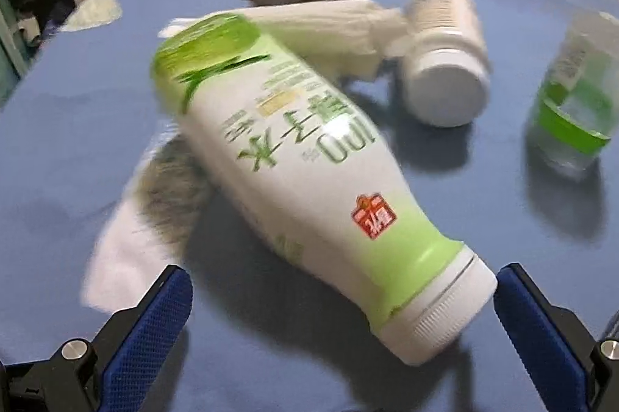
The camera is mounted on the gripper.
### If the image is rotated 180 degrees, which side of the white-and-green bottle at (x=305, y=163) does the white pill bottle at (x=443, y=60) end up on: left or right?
Left.

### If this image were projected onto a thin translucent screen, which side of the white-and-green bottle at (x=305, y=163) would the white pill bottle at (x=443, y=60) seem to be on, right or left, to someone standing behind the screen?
Left.

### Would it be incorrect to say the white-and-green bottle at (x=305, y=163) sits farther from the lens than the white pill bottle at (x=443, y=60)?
Yes.

